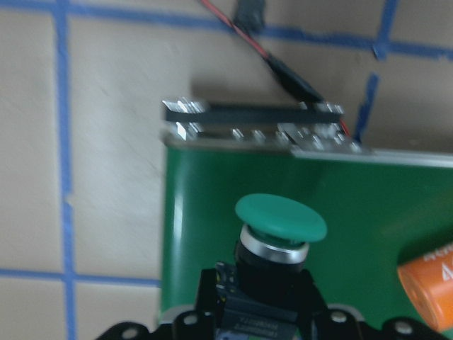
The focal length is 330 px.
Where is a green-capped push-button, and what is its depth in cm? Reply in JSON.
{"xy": [277, 216], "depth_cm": 14.0}
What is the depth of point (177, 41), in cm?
25.0
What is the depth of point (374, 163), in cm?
20.6
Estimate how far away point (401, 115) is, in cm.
27.8
